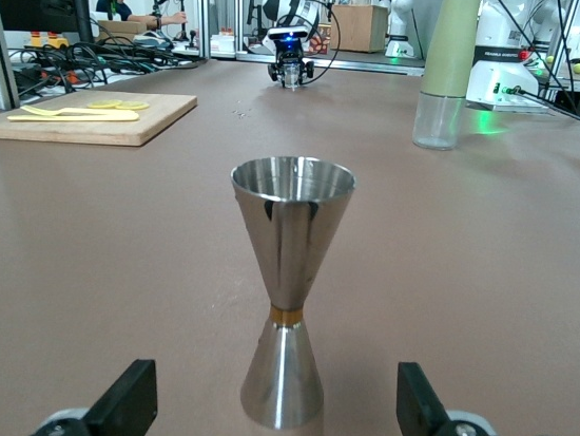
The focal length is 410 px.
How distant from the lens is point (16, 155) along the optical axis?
515 mm

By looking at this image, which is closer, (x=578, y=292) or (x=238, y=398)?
(x=238, y=398)

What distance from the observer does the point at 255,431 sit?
0.186m

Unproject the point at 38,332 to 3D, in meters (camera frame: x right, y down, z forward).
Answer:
(-0.145, 0.065, 0.239)

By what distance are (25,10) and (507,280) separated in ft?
4.566

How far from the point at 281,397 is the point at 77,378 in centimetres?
10.5

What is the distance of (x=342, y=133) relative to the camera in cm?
71.1

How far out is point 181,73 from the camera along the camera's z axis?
1.358 meters

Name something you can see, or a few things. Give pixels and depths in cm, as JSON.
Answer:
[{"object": "jigger", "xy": [287, 290], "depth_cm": 16.7}]

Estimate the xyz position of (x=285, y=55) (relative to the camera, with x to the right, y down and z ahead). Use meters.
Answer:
(-0.013, -0.460, 1.151)

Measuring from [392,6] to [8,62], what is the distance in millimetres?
2864

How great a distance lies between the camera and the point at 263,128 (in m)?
0.719

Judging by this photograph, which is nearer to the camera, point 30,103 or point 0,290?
point 0,290

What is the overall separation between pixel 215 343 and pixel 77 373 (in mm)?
71

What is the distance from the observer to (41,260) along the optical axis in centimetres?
30.6

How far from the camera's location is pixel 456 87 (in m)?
0.609

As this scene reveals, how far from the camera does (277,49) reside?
1154 mm
